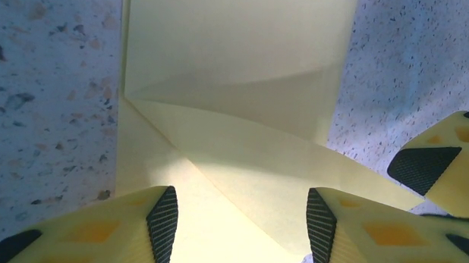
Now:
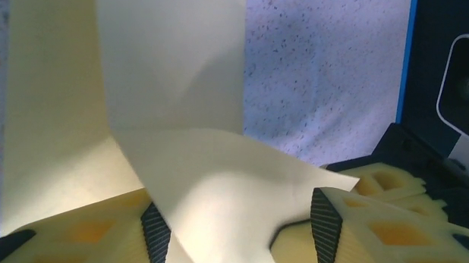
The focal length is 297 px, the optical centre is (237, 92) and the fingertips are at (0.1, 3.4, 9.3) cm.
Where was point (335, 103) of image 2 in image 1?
[455, 86]
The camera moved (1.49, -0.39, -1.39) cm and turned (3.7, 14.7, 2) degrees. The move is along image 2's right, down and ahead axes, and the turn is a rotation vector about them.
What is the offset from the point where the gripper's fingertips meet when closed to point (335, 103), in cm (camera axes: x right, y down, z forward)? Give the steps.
Match in image 1: (455, 86)
Lens distortion: small, but the point shifts too little to triangulate reliably
Estimated depth ≈ 28.9 cm
Right of the camera = (x - centre x) * depth / focal length = (335 - 237) * 28.9 / 297 = 9.5 cm
Down from the camera = (y - centre y) * depth / focal length = (103 - 92) * 28.9 / 297 = 1.1 cm
Offset = (right, down, depth) - fingertips = (9.5, 1.1, 28.9) - (0.1, 3.4, 9.3) = (9.4, -2.3, 19.6) cm
Would closing now pinch that exact spot? no
